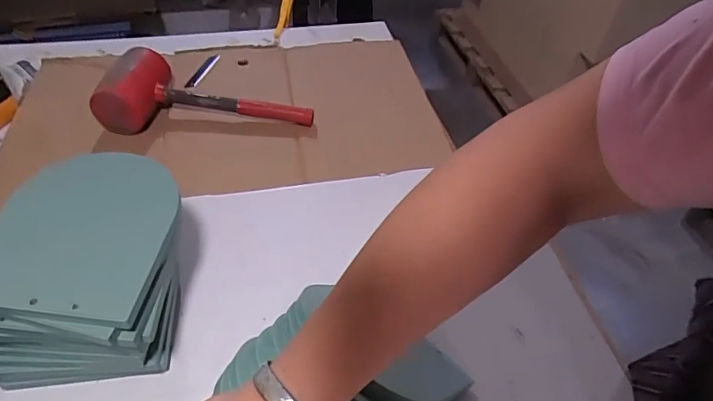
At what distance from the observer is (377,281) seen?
26.2 centimetres

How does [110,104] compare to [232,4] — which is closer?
[110,104]

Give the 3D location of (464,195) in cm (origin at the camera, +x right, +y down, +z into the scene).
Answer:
(5.6, -0.2, 25.2)

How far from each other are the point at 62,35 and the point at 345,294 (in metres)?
1.70

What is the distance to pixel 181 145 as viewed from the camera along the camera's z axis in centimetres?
73.6

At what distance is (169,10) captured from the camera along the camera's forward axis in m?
1.97

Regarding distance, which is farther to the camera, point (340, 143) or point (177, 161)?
point (340, 143)

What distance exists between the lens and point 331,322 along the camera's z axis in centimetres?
26.1

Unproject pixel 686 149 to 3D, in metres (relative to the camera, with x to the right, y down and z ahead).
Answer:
(0.142, -0.022, 0.212)

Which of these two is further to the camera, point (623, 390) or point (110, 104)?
point (110, 104)

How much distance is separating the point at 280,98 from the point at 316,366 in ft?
2.56

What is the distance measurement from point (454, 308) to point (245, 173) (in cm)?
56.8

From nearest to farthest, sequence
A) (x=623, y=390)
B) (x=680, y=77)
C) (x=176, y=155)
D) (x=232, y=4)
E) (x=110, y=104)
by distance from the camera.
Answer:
(x=680, y=77) < (x=623, y=390) < (x=110, y=104) < (x=176, y=155) < (x=232, y=4)

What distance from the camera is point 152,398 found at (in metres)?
0.43

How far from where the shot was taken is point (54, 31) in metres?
1.56

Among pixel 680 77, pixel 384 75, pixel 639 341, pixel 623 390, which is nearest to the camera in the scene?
pixel 680 77

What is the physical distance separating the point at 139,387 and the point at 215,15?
187.8 centimetres

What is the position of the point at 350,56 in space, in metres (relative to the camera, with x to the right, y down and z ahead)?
(-0.013, -0.282, 0.959)

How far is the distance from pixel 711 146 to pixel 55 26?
183.5 cm

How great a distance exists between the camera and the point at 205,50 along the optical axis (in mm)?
910

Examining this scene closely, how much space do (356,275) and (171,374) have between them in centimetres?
29.0

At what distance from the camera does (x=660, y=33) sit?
0.769 ft

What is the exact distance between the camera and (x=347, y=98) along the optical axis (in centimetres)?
98.5
